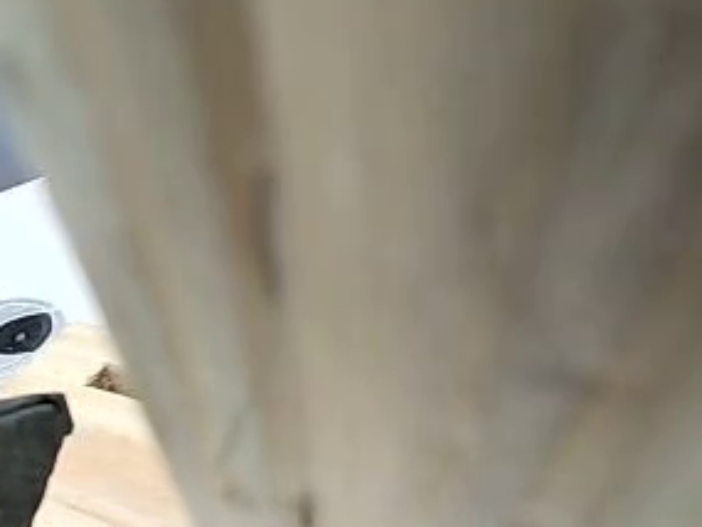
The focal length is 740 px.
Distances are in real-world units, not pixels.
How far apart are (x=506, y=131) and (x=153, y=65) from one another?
20 mm

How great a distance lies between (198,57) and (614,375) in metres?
0.033

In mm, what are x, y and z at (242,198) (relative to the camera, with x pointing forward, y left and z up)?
(59, 8, 5)

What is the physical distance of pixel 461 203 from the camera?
0.050 m

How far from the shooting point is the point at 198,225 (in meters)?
0.056

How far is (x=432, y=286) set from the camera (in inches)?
2.13

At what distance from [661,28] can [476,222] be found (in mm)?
17

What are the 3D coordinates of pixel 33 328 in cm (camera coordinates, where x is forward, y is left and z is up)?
(37.2, 14.3, -3.3)

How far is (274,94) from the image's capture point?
0.192ft

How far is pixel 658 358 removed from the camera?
49 mm

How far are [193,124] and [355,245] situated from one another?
0.048 feet

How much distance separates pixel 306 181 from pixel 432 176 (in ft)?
0.039

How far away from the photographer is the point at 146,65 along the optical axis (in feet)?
0.149

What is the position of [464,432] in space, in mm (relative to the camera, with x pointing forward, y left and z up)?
(60, -9, -14)

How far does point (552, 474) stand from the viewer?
0.192 ft

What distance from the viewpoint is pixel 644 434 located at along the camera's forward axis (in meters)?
0.052

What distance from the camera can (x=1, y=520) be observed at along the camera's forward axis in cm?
8.3
